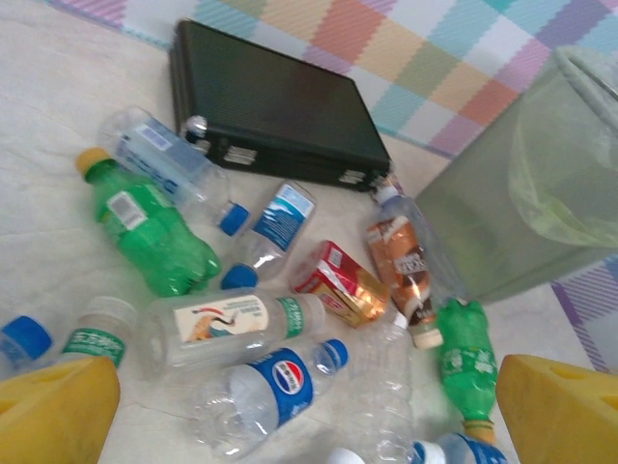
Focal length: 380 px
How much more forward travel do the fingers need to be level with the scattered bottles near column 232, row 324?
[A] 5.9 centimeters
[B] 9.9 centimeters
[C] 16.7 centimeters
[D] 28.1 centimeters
C
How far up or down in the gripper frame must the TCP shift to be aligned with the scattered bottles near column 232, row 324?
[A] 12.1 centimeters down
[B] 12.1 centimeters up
A
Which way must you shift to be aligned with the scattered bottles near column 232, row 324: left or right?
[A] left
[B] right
A
